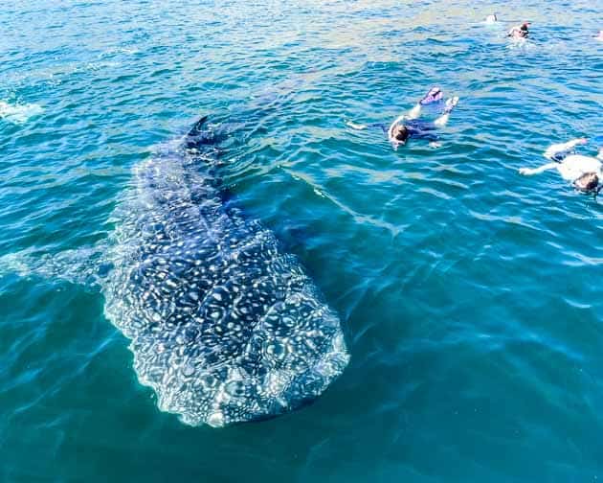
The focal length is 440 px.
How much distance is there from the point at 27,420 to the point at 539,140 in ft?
49.4

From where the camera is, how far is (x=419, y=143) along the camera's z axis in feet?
46.5

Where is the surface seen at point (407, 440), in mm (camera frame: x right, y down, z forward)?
(1448, 2719, 5965)

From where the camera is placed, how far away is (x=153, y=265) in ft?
27.8

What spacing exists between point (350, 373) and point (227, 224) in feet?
15.1

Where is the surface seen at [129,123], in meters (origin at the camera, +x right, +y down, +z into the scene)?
(-6.54, -4.50, 16.59)

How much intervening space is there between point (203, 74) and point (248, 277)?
53.2ft

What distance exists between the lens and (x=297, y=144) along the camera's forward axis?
14.6 m

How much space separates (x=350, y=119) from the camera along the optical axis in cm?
1603

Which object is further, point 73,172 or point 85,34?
point 85,34

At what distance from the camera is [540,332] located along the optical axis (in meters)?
7.55

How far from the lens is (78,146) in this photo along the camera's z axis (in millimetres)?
14922

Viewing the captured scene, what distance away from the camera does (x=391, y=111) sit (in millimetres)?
16406

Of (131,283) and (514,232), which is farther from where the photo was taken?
(514,232)

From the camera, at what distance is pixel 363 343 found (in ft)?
24.0

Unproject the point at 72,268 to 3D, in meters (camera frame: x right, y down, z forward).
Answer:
(-4.87, 0.58, 9.27)

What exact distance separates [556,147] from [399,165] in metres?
4.65

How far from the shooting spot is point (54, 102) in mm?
18438

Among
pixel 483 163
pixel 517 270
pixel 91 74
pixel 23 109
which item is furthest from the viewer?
pixel 91 74

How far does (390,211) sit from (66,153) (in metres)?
10.9

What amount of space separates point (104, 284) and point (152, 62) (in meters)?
18.1

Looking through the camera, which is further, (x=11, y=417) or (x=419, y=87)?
(x=419, y=87)

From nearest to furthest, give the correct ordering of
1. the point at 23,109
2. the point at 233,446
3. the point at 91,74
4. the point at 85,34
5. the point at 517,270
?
the point at 233,446 → the point at 517,270 → the point at 23,109 → the point at 91,74 → the point at 85,34
